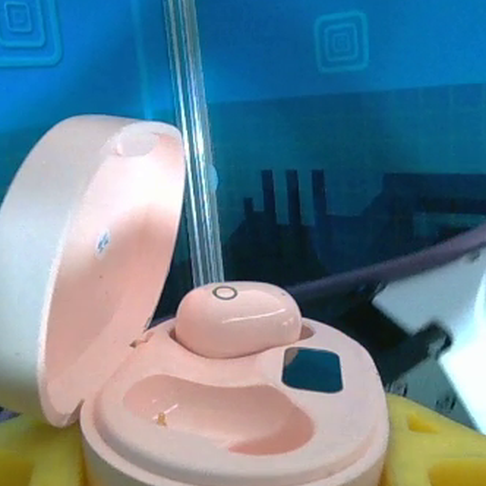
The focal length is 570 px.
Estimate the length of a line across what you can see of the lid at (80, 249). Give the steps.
True size ≈ 3.6 cm
Endpoints: (26, 412), (124, 119)
Apparent size = √((124 - 26)² + (412 - 119)²) = 309 px
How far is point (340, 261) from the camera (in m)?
0.84
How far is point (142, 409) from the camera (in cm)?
6.9
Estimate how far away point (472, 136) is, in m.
0.69
